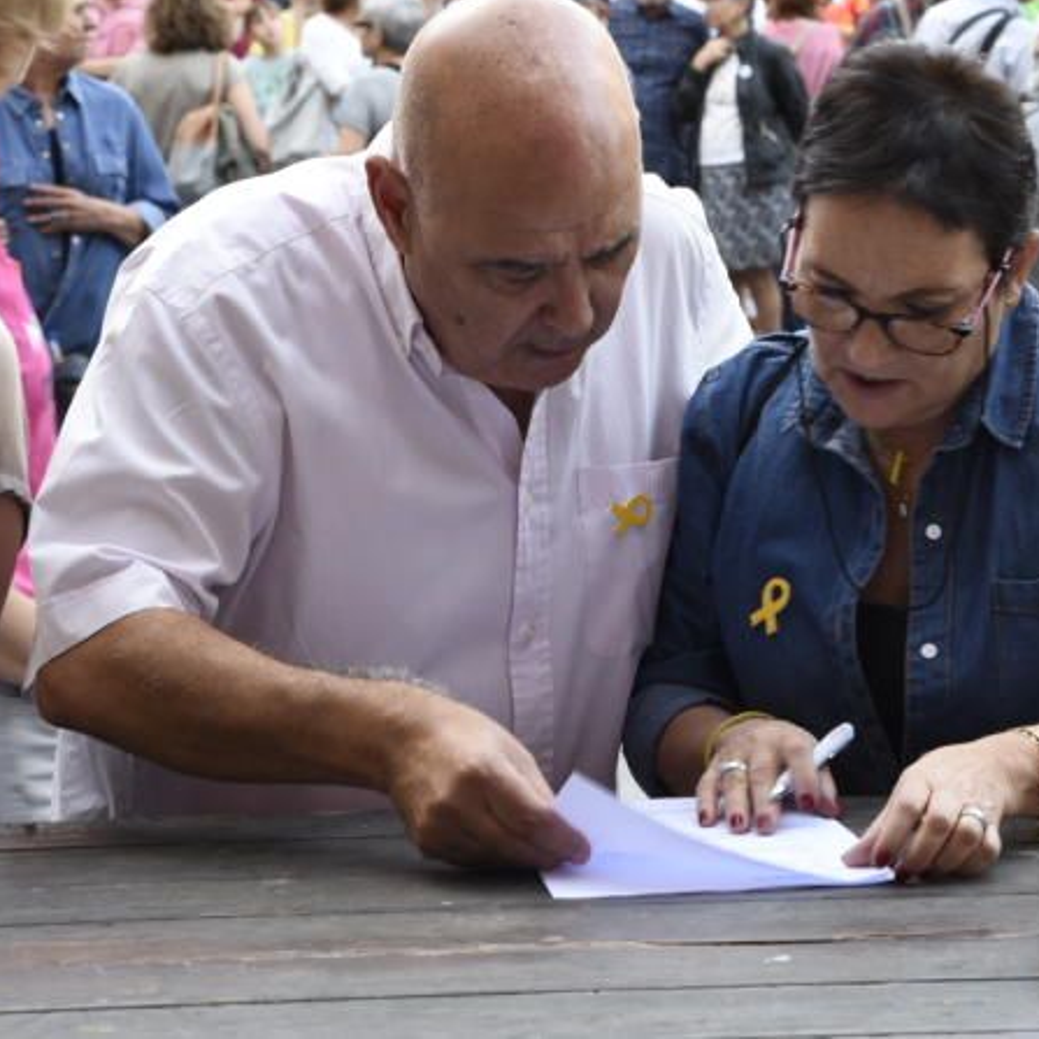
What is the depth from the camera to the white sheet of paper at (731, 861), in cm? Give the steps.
Edge pixels: (569, 824), (894, 877)
Actual span across the line of sight ≈ 30.3 cm
Span in the image = √((894 - 569)² + (877 - 824)²) = 329 px
Focal length ≈ 2890 px
Distance = focal length × actual span / span in the image = 2890 × 30.3 / 329 = 266.2 cm
